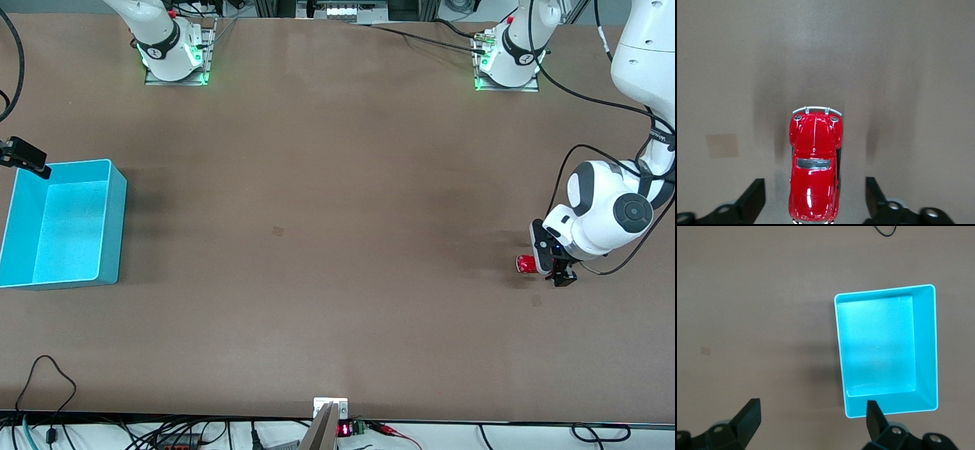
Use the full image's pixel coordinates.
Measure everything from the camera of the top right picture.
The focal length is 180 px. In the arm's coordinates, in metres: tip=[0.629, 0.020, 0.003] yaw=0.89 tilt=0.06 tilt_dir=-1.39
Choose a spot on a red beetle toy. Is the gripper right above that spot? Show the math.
Red beetle toy: at (813, 170)
Going straight down, the gripper lands at: (816, 182)
Offset right in the image ~ 0.002 m
Offset up in the image ~ 0.023 m
Image right, in the arm's axes = (cos(yaw), sin(yaw)) = (cos(0.89), sin(0.89)) = (0.629, 0.777)
Image up, in the arm's axes = (-sin(yaw), cos(yaw)) = (-0.777, 0.629)
Move = offset right * image right + offset up * image up = 0.002 * (0.629, 0.777) + 0.023 * (-0.777, 0.629) = (-0.017, 0.016) m
Goal = tip + move = (0.629, 0.020) + (-0.017, 0.016) = (0.612, 0.036) m
Distance to move = sqrt((-0.017)**2 + 0.016**2) = 0.023 m
Lined up (within 0.02 m)? 0.023 >= 0.02, so no
